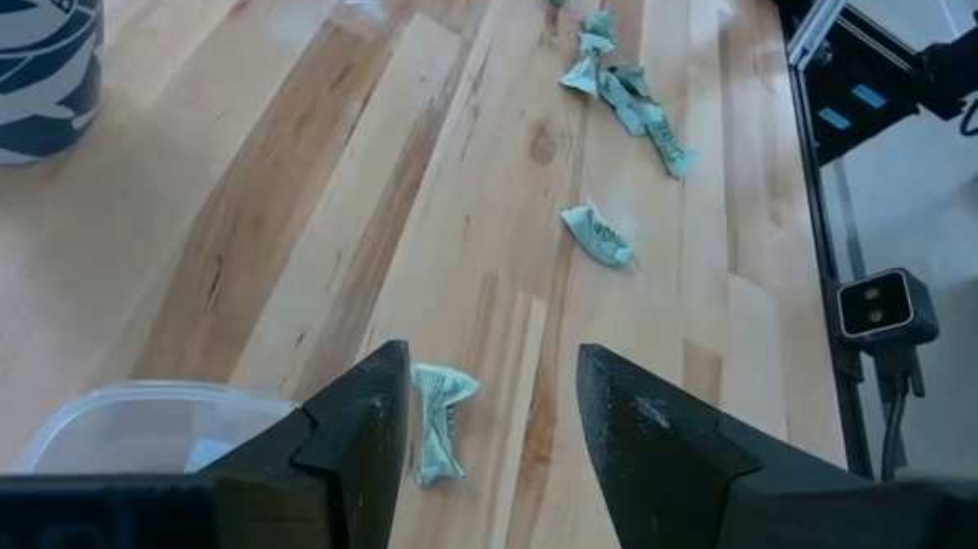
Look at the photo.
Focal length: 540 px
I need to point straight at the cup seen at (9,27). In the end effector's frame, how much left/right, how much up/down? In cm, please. 14cm to the left / 7cm up
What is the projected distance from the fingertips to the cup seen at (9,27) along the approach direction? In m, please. 0.07m
